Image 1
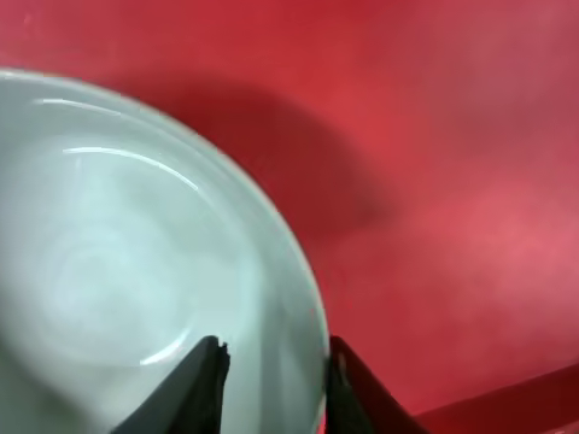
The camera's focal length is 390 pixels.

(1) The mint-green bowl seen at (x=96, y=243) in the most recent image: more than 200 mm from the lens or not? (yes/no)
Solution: no
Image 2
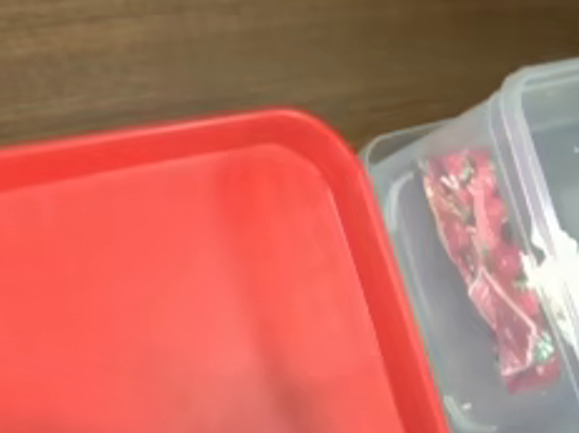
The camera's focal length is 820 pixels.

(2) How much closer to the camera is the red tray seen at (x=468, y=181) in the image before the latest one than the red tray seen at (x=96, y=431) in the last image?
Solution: 179 mm
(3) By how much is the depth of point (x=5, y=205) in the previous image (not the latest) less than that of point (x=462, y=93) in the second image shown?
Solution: 408 mm
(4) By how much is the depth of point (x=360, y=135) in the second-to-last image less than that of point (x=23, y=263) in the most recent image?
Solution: 188 mm
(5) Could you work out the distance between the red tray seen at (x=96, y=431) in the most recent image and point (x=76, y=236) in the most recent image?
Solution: 80 mm
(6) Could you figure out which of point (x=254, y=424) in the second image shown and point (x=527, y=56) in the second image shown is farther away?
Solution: point (x=527, y=56) in the second image shown
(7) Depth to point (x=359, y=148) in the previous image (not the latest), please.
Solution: 122 mm
